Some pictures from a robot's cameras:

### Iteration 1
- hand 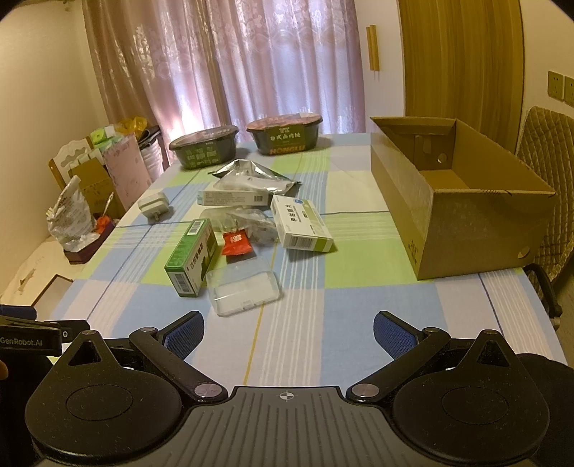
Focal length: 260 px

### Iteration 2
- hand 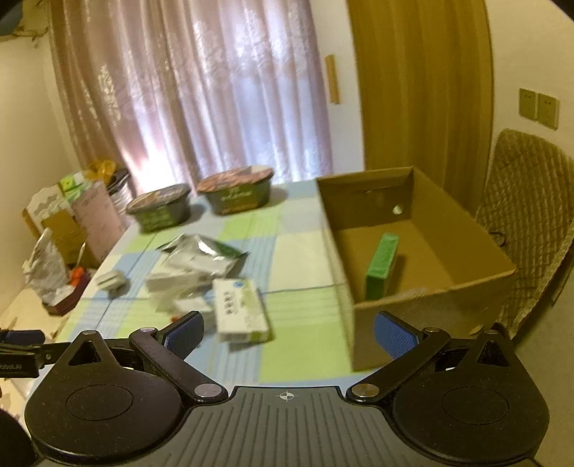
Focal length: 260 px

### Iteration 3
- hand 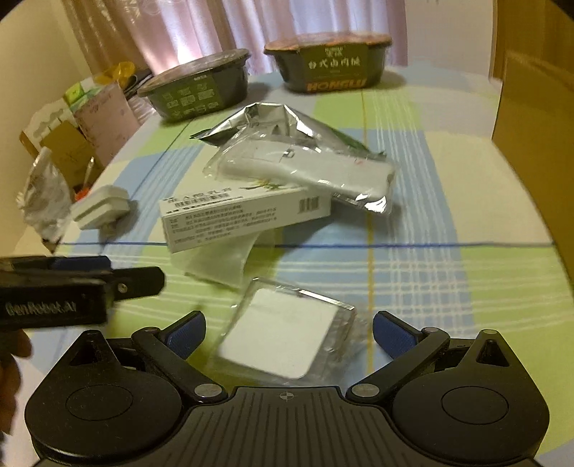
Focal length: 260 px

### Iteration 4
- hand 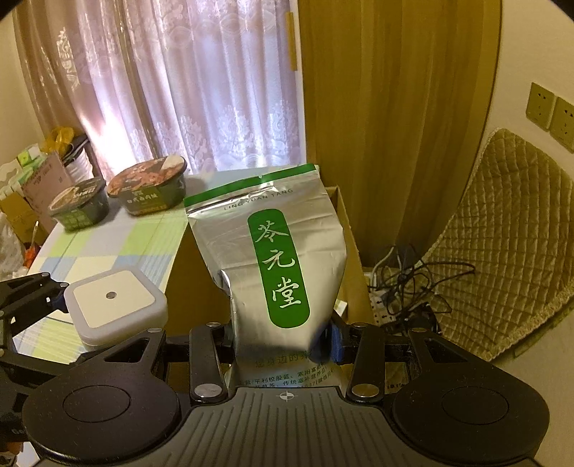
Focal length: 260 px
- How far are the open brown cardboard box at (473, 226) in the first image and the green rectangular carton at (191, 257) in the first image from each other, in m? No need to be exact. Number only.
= 0.36
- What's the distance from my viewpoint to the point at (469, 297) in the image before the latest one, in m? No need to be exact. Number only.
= 0.15
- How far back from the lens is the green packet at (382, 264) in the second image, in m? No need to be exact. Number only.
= 0.39
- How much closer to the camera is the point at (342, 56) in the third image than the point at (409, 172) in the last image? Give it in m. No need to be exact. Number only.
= 0.35
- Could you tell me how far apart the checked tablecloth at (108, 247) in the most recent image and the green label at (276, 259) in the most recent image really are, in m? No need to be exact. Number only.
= 0.57
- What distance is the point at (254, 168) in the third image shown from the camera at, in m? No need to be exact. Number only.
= 0.20
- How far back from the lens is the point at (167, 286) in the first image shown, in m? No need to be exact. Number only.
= 0.38
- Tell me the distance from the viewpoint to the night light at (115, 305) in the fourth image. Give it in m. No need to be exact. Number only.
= 0.14
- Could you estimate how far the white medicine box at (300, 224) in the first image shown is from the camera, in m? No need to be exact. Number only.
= 0.38
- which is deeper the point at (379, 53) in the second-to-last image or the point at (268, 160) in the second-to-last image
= point at (379, 53) in the second-to-last image
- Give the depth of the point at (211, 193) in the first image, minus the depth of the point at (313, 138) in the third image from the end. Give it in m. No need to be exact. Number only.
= -1.09
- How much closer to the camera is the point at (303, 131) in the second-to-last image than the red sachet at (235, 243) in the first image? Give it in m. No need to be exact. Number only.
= 0.20
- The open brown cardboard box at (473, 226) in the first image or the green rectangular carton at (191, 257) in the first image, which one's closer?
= open brown cardboard box
